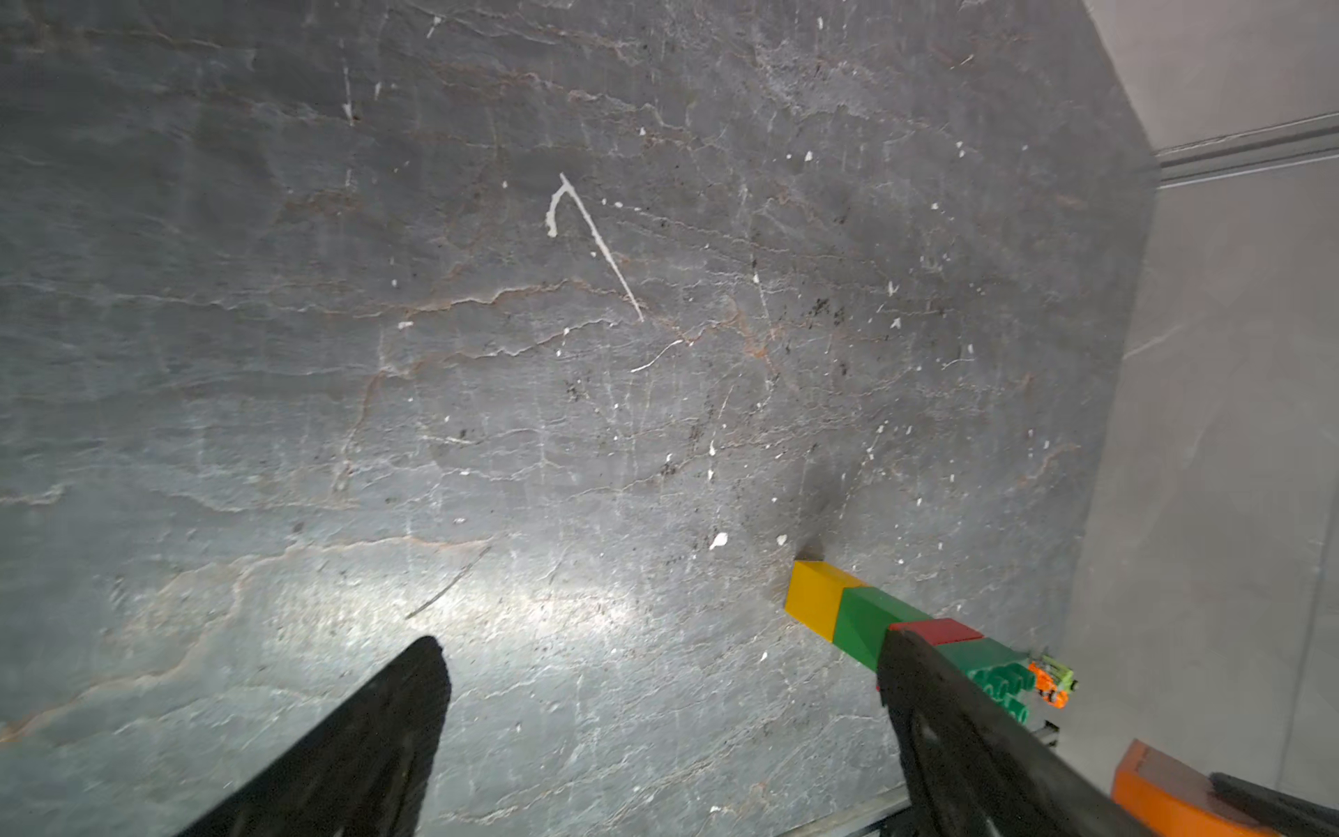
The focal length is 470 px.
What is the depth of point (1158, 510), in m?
0.59
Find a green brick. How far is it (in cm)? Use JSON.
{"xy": [867, 612], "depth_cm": 25.9}
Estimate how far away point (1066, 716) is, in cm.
62.9
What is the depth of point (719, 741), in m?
0.29
